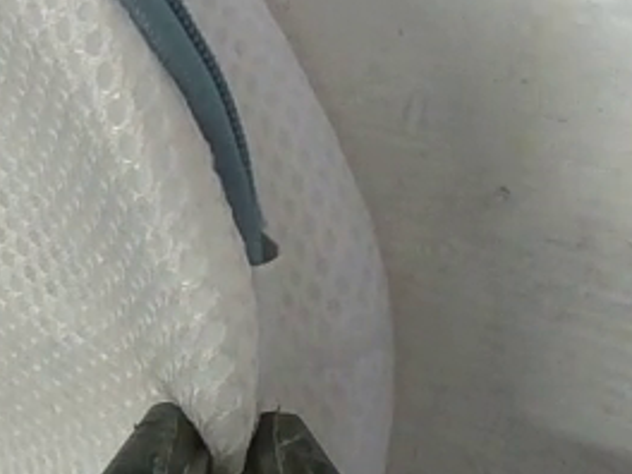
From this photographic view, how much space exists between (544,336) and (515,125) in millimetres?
32

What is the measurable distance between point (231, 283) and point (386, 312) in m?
0.040

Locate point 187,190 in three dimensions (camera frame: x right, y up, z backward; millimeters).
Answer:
(-16, 6, -131)

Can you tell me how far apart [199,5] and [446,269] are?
6.0 centimetres

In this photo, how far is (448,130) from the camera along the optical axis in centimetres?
17.0

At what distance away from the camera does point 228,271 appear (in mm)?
132

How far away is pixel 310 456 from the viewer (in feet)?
0.390

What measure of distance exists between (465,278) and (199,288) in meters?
0.055

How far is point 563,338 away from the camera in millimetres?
158

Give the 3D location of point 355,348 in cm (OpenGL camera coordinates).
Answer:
(0.6, -1.7, -15.5)

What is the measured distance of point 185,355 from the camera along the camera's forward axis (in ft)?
0.438

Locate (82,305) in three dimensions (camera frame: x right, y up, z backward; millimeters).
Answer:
(-36, -11, -159)

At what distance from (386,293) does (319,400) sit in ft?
0.083

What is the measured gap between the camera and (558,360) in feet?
0.522

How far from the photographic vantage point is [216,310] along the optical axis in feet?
0.428

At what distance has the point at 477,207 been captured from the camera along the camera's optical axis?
0.547ft

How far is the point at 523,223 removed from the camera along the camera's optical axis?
0.531 ft
